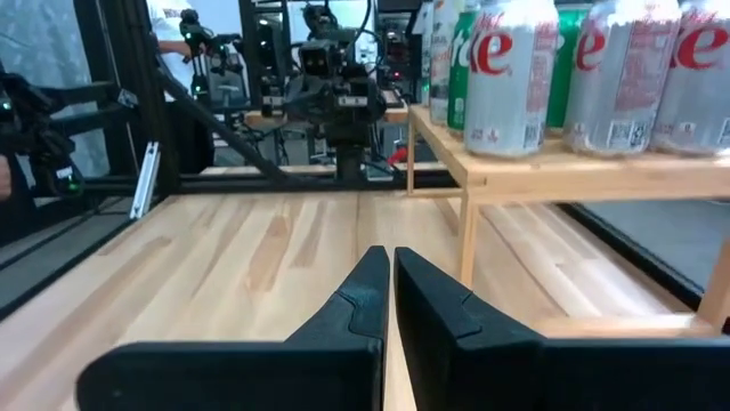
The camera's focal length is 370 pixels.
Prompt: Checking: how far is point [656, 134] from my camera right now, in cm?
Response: 31.2 centimeters.

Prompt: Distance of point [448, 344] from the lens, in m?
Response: 0.060 meters.

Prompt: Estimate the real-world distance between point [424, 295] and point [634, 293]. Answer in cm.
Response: 44.6 centimeters.

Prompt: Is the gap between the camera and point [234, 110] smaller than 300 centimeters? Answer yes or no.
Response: Yes.

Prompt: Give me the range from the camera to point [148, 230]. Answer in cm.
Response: 59.1 centimeters.

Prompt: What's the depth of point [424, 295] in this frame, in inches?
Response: 2.9 inches.

